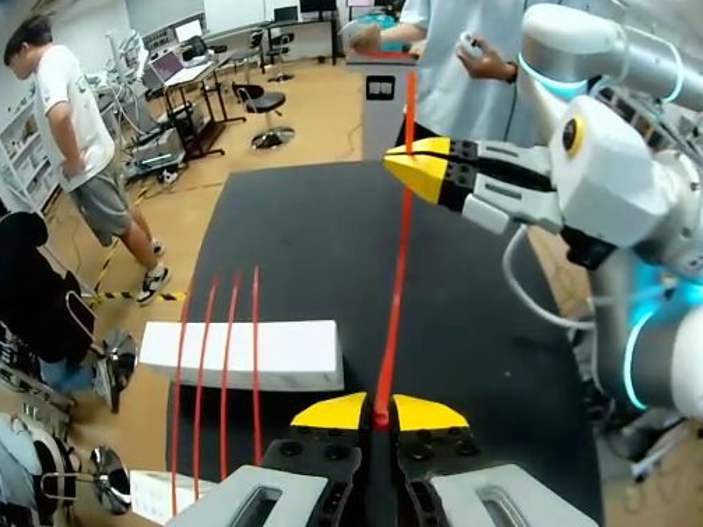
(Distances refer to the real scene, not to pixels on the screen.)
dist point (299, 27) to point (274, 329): 4.78m
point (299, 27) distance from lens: 3.36m
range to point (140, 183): 2.14m
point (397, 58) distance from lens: 1.32m
